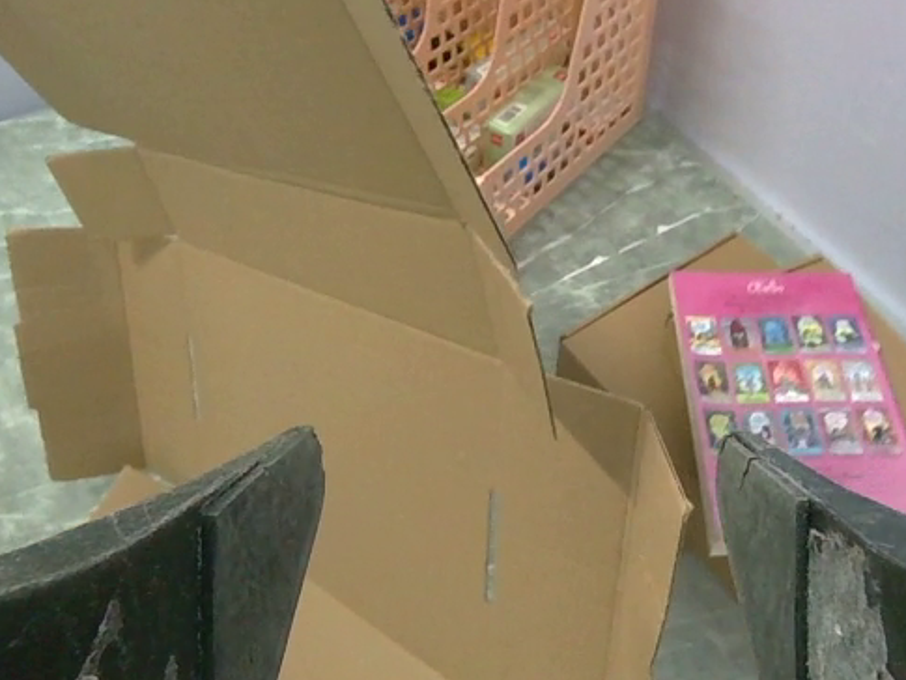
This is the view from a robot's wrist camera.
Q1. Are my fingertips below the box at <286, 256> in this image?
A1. yes

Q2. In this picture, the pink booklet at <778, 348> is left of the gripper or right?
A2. right

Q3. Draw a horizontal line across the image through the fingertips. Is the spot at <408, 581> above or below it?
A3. below

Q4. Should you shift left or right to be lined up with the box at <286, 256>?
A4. left

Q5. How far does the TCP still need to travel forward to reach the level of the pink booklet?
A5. approximately 22.3 cm

